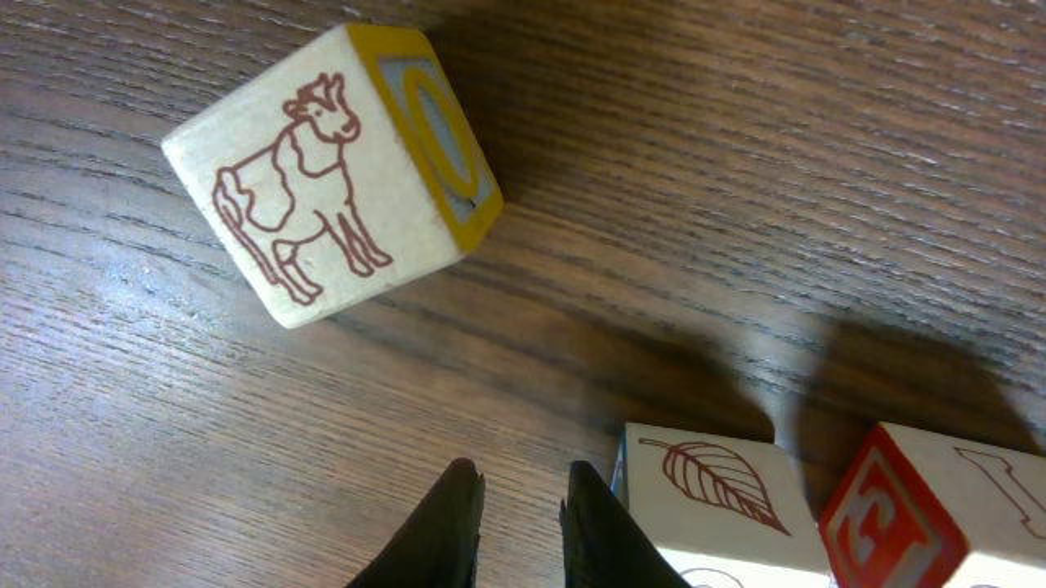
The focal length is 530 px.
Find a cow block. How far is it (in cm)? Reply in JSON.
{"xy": [303, 180], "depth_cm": 6.4}
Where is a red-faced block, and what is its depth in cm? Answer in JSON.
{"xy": [893, 523], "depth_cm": 8.9}
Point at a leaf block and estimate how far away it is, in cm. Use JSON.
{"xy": [711, 481], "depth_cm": 9.3}
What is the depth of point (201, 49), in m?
0.092
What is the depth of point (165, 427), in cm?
12.9
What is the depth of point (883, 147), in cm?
8.1
